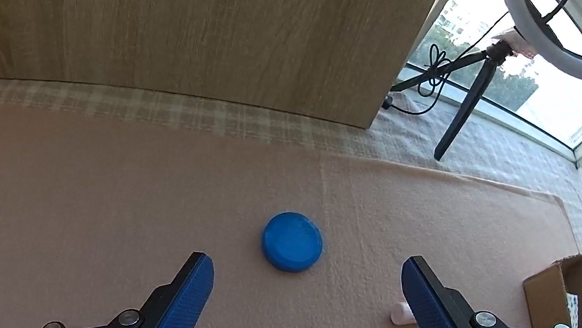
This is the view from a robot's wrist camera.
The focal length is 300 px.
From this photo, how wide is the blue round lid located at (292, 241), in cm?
5.0 cm.
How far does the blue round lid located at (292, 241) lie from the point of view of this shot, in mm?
235 mm.
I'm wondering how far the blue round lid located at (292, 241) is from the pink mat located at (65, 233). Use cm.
19.0 cm.
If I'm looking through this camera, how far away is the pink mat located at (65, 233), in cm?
17.6 cm.
